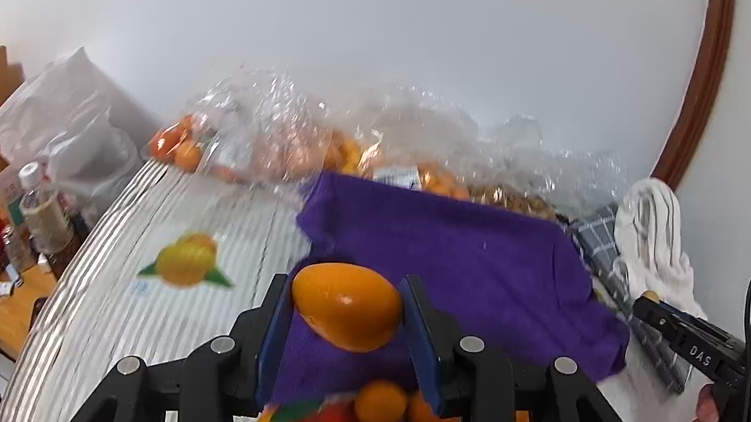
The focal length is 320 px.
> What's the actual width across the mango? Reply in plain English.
Approximately 41 mm.
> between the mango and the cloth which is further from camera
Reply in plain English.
The cloth is deeper.
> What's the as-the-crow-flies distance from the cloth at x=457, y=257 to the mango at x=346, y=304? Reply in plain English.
The distance is about 262 mm.
